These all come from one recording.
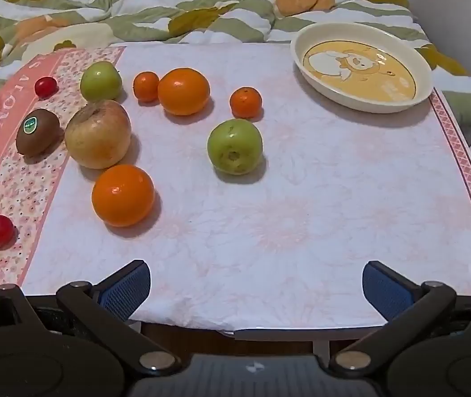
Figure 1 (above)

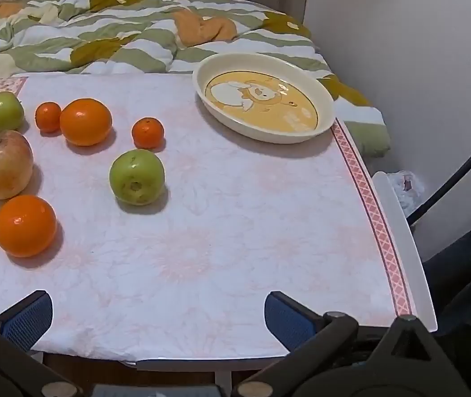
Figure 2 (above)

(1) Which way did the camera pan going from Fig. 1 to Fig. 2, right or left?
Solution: right
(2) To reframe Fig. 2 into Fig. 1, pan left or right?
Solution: left
